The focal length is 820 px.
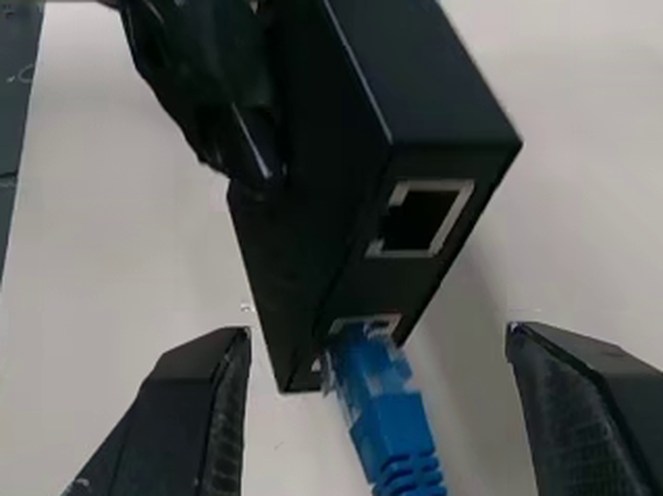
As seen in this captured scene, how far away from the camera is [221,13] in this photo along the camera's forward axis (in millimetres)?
125

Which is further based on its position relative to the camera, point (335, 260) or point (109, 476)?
point (335, 260)

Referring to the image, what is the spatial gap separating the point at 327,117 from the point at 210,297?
0.146 metres

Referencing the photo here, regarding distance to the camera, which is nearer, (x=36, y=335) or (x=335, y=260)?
(x=335, y=260)

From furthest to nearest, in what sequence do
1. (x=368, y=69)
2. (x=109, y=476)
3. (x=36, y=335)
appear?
(x=36, y=335)
(x=368, y=69)
(x=109, y=476)

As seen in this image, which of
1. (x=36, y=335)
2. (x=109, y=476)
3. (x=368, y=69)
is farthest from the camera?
(x=36, y=335)

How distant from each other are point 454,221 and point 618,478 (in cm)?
4.8

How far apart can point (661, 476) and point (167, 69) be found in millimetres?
92

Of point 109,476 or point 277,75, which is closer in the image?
point 109,476

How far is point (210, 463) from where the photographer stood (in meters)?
0.068

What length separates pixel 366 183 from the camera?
0.103 meters

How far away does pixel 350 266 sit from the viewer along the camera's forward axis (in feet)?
0.371

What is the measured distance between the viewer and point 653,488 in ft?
0.214

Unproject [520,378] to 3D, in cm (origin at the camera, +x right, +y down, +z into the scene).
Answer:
(2.2, 1.6, 9.8)

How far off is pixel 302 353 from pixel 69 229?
6.68 inches

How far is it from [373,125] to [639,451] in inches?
1.98

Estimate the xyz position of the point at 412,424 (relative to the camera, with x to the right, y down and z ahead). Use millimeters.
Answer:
(12, 27, 123)

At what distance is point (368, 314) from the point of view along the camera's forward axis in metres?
0.123

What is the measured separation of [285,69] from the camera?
12.0 centimetres

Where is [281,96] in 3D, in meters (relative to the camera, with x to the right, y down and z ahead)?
(-0.007, -0.022, 0.121)

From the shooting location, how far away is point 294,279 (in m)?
0.126

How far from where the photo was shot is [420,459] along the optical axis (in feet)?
0.400
